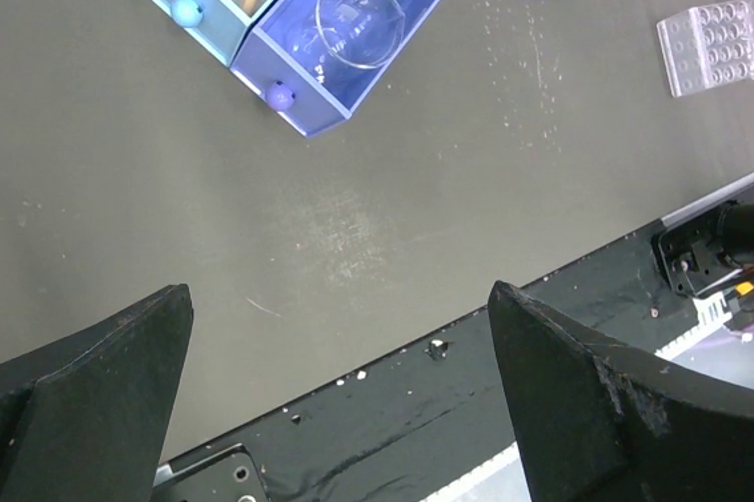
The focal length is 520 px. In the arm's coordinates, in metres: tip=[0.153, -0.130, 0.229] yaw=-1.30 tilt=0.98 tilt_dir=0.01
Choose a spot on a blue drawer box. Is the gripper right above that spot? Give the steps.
Blue drawer box: pixel (264, 64)
Where the gripper would land: (228, 278)
Error right in the picture ≈ 0.014 m
Error up in the picture ≈ 0.132 m
Picture right, in the arm's axes = (cos(yaw), sin(yaw)) = (cos(-1.30), sin(-1.30)) = (0.267, -0.964)
Picture up, in the arm's axes = (-sin(yaw), cos(yaw)) = (0.964, 0.267)
Move = error right × picture right + error up × picture up = 0.014 × (0.267, -0.964) + 0.132 × (0.964, 0.267) = (0.131, 0.022) m
New position = tip + move = (0.153, -0.130) + (0.131, 0.022) = (0.284, -0.108) m
Length of the move = √(0.131² + 0.022²) = 0.133 m
Lined up (within 0.02 m)? 0.133 ≥ 0.02, so no
